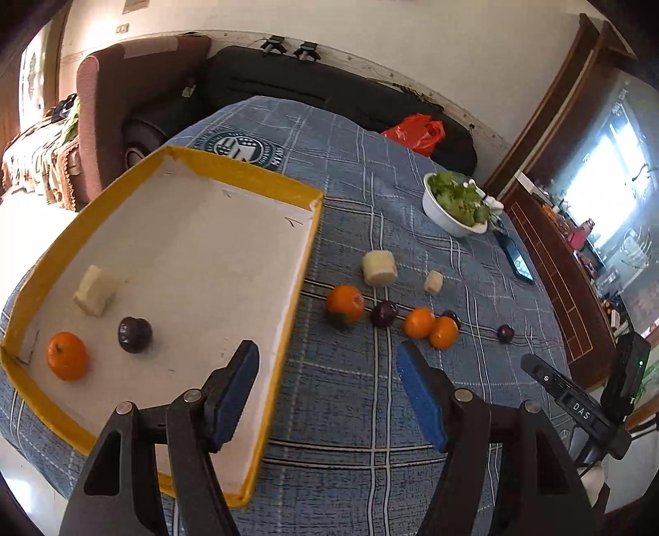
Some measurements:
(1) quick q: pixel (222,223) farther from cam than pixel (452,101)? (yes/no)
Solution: No.
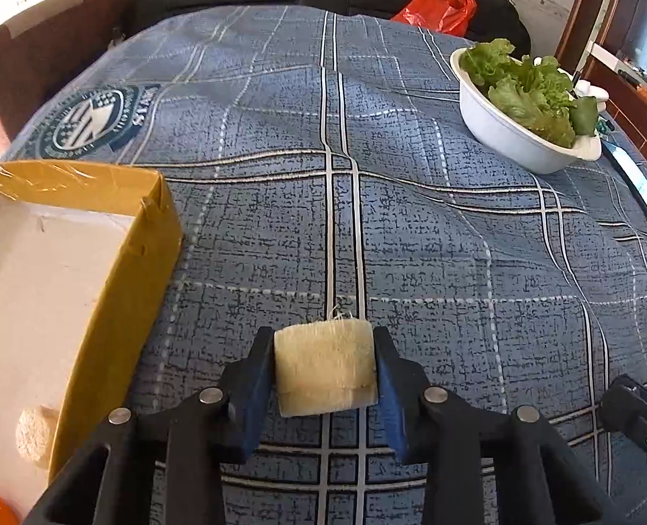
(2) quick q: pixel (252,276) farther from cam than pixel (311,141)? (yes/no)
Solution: No.
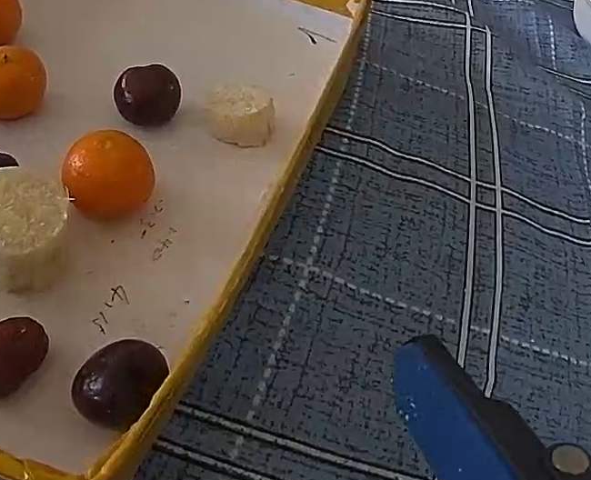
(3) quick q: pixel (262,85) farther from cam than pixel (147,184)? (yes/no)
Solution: Yes.
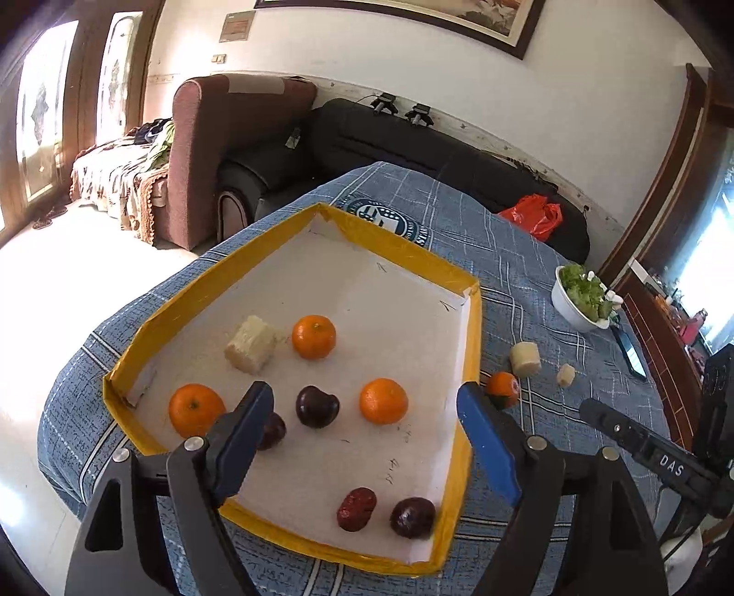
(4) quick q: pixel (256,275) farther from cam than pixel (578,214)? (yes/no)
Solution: No.
